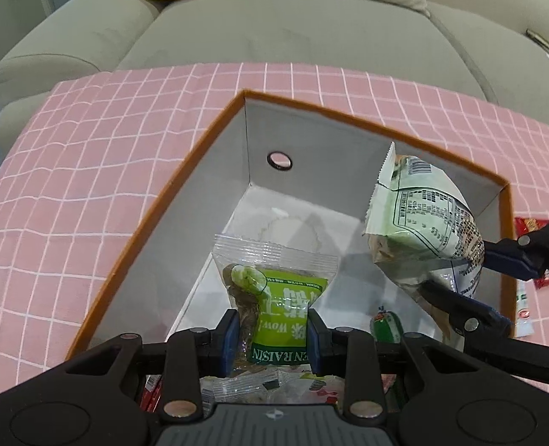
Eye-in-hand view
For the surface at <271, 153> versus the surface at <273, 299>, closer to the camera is the surface at <273, 299>.
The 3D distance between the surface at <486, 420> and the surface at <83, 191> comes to 37 centimeters.
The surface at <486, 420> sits 4 centimeters from the camera.
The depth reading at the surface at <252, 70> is 43 centimeters.
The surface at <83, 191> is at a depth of 31 centimeters.
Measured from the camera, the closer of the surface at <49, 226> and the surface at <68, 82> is the surface at <49, 226>.
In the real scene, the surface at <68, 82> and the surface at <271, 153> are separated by 45 centimeters, point to point.
